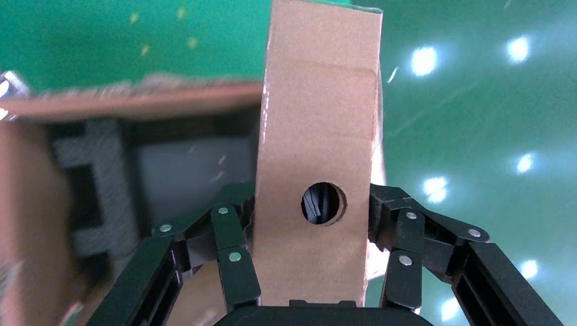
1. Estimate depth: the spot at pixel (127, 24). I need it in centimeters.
48.3 cm
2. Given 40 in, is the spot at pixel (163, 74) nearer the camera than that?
Yep
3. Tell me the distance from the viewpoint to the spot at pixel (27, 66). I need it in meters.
0.450 m
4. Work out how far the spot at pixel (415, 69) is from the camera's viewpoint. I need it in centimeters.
61.1 cm
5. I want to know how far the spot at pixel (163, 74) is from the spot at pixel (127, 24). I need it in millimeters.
94 mm
